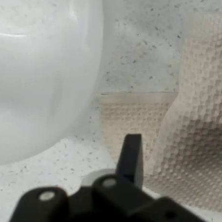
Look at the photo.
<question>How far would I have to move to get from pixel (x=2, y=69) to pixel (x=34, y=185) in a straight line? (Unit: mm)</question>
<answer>Just about 132 mm.</answer>
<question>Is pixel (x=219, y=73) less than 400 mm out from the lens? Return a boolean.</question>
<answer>True</answer>
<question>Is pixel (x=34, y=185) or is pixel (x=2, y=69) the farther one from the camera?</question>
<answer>I think pixel (x=34, y=185).</answer>
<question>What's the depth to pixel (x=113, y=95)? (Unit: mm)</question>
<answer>I'd estimate 273 mm.</answer>
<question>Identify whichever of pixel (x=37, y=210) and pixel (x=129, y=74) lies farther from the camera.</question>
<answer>Pixel (x=129, y=74) lies farther out.</answer>
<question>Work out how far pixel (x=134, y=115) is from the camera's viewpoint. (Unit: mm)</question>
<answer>Close to 266 mm.</answer>
